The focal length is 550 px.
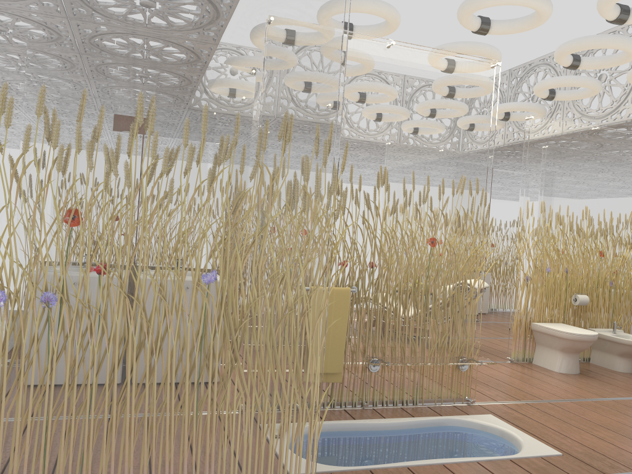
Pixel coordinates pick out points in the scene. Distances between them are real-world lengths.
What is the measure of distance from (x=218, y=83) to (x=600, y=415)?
3.75 m

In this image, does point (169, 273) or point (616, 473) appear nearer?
point (169, 273)

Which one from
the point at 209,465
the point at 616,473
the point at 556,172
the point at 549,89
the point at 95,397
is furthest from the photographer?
the point at 549,89

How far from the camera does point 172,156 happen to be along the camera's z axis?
2190mm

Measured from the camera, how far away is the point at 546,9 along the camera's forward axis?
4095 millimetres

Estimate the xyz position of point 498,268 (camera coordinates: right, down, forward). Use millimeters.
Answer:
(3366, 575, 10102)

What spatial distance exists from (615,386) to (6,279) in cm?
510

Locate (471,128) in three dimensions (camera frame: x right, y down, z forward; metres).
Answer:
(1.15, -0.81, 4.06)

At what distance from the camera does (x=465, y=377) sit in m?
4.12

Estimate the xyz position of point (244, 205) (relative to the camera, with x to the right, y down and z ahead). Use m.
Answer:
(-0.30, -0.13, 2.29)

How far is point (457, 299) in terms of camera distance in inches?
160

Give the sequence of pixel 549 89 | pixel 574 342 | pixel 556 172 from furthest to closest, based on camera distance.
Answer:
1. pixel 549 89
2. pixel 556 172
3. pixel 574 342

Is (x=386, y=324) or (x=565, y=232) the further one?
(x=565, y=232)

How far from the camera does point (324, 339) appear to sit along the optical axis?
2.42 meters

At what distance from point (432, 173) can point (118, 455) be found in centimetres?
277

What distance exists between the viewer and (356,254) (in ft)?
12.5

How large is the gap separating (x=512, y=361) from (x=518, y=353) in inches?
3.9

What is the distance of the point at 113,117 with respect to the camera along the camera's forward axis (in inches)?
83.4

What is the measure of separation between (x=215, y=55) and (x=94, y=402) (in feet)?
4.78

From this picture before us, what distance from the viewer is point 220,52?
224 centimetres

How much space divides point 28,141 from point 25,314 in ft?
2.11

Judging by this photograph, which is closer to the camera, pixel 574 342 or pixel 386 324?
pixel 386 324

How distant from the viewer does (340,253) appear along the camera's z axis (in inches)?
148
